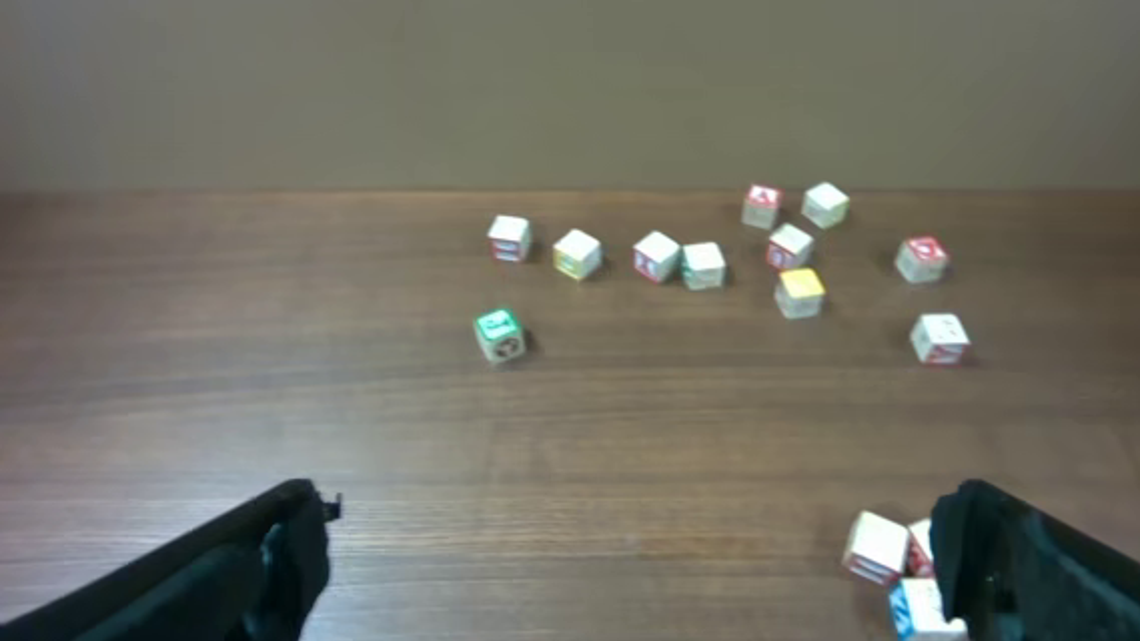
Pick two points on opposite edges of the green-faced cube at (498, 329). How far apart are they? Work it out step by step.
Physical span ≈ 3.9 cm
Endpoints: (493, 313), (508, 359)
Span in the image = √((508 − 493)² + (359 − 313)²) = 48 px
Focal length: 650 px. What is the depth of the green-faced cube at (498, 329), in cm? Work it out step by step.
Distance from the camera = focal length × physical span / span in the image = 650 × 3.9 / 48 = 52.8 cm
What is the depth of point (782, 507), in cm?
45.4
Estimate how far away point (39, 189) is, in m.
0.682
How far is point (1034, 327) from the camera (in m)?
0.568
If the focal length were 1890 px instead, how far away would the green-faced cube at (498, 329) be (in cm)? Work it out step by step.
Distance from the camera = focal length × physical span / span in the image = 1890 × 3.9 / 48 = 153.6 cm
